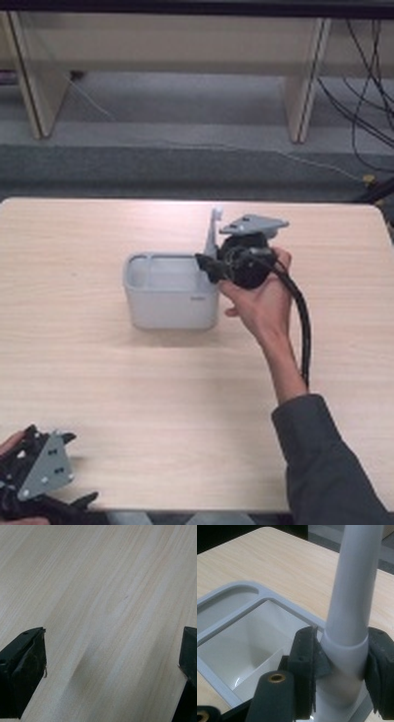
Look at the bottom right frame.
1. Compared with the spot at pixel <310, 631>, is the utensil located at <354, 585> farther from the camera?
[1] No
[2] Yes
1
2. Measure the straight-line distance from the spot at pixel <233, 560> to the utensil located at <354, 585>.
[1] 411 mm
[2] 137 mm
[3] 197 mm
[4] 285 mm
1
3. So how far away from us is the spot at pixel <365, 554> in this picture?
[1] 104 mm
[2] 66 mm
2
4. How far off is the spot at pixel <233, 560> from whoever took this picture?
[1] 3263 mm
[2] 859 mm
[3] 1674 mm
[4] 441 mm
4
